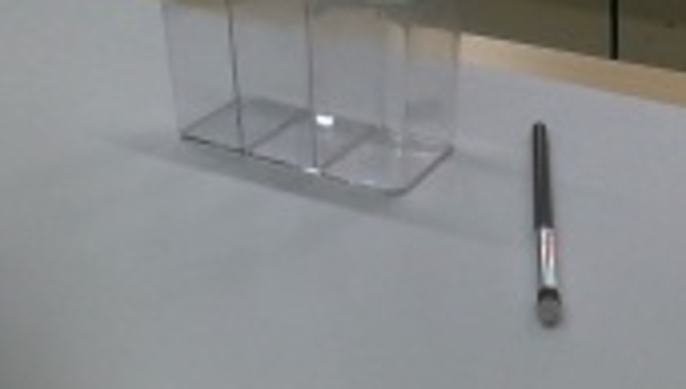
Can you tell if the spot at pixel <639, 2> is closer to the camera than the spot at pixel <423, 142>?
No.
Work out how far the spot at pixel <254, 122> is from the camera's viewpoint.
39.5 cm.
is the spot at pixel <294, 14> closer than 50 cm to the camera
Yes.
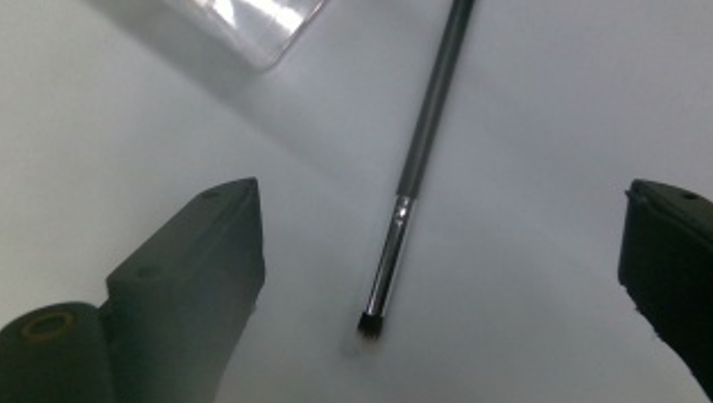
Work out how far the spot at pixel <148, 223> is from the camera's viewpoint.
17.7 cm.
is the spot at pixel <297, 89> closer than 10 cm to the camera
No.
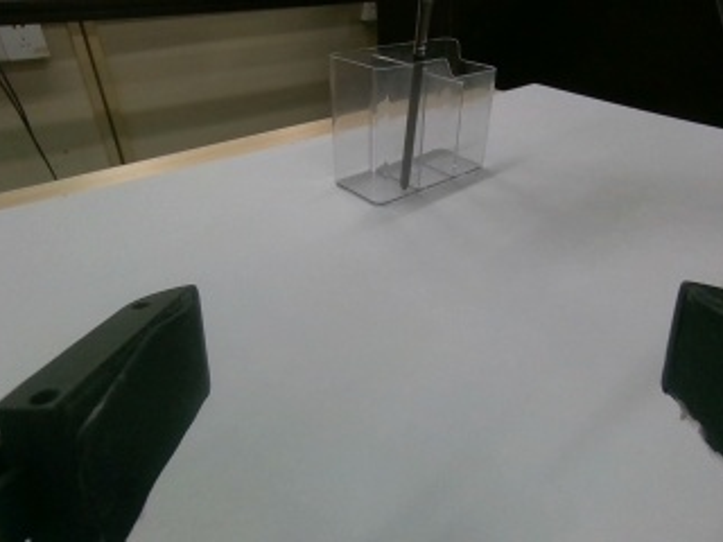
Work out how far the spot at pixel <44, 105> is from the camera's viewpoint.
124.8 cm.
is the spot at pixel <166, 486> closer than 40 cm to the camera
Yes.
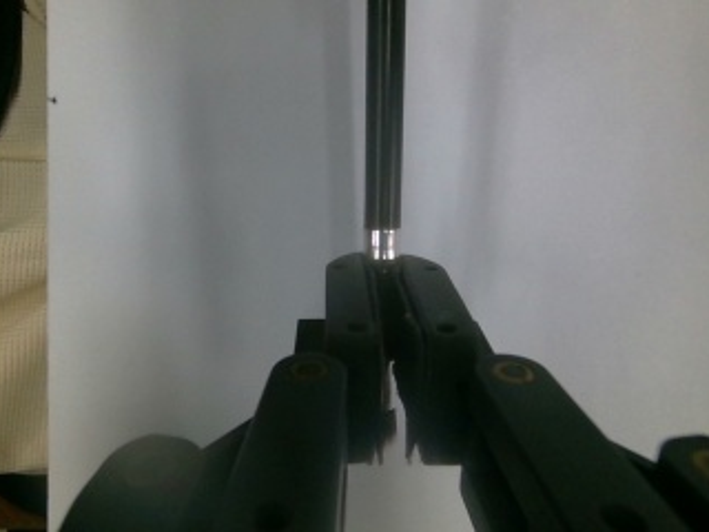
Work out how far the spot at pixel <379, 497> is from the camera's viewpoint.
14.9 cm.
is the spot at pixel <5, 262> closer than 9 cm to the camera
No.
